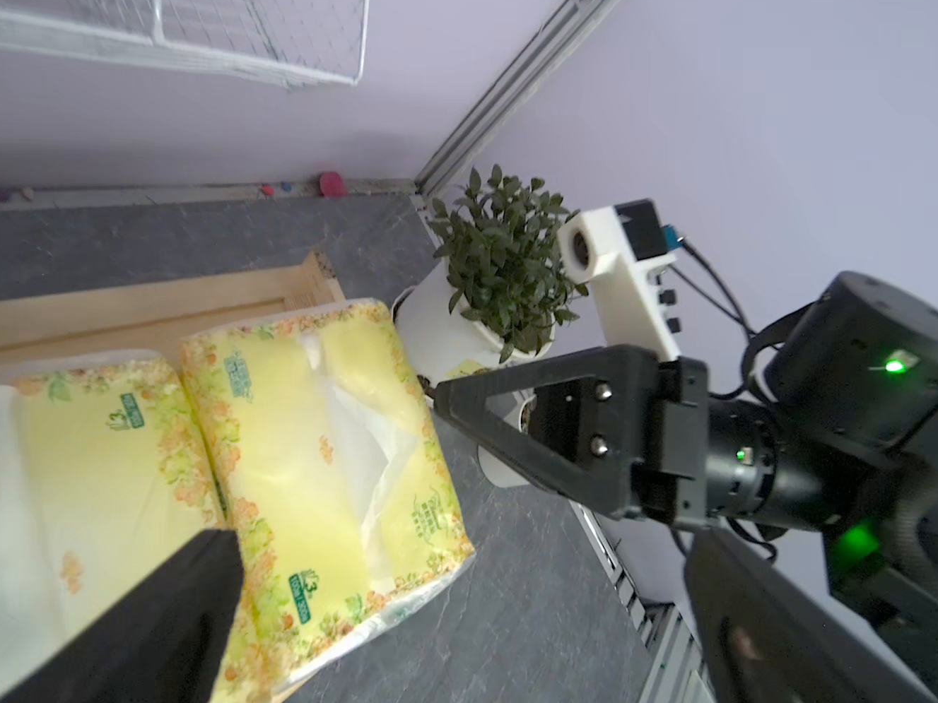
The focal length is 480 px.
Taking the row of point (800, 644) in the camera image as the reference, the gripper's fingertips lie above it.
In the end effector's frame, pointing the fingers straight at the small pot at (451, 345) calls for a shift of 0.3 cm left and 20.3 cm down.
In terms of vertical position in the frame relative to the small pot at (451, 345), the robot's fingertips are further down.
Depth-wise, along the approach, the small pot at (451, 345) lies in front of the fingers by 37.6 cm.
